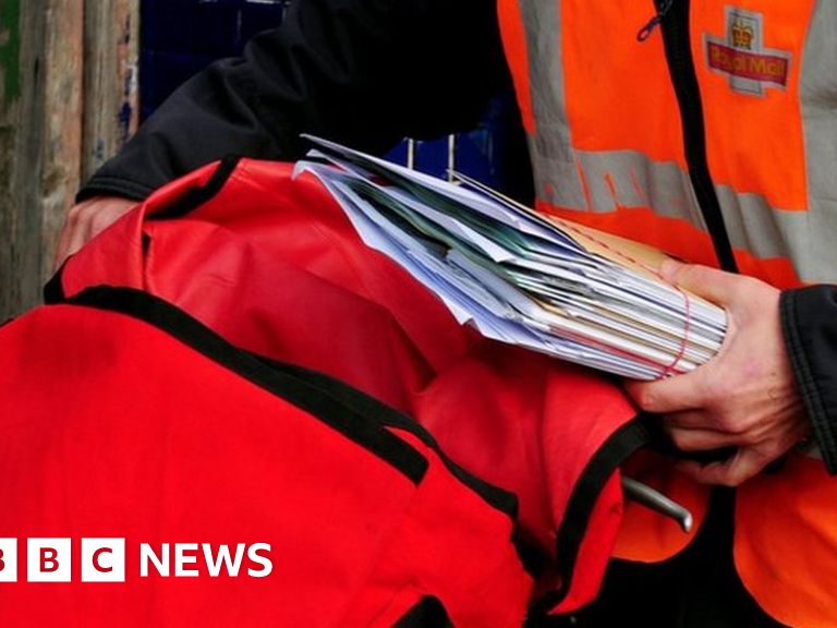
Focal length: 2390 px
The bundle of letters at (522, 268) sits 119.6 centimetres from the camera.
